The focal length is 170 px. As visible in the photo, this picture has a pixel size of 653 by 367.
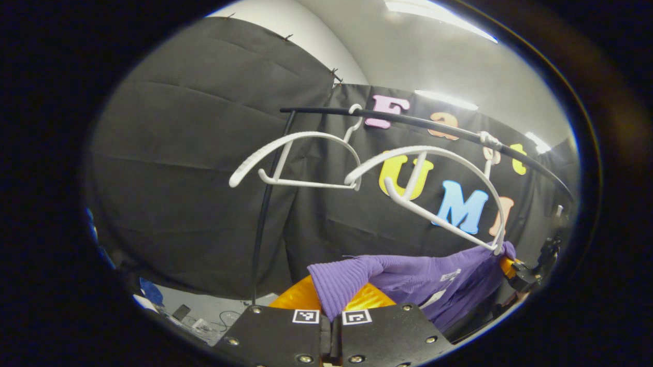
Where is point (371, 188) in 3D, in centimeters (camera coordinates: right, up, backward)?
(27.8, -3.6, -100.0)

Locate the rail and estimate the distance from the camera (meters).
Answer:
(425, 122), 0.245 meters

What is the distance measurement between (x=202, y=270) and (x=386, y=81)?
437.4 cm

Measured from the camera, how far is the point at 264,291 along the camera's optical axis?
104.5 centimetres

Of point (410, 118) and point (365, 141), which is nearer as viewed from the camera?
point (410, 118)

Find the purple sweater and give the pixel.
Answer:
(410, 278)

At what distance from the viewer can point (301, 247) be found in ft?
3.570

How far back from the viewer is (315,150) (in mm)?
1180

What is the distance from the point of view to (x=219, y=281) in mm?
818

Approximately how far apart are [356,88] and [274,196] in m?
1.308

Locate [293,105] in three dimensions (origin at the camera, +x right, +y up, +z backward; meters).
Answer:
(-0.236, 0.634, -1.053)

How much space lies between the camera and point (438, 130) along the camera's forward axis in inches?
9.27

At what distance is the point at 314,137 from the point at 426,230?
42.48 inches

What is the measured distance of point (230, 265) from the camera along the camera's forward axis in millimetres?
868

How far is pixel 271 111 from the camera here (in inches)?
36.05

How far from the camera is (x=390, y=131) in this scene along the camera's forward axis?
110.8 cm

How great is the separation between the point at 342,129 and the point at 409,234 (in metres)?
0.971

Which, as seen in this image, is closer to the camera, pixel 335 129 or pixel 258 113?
pixel 258 113

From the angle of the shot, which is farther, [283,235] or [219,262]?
[283,235]
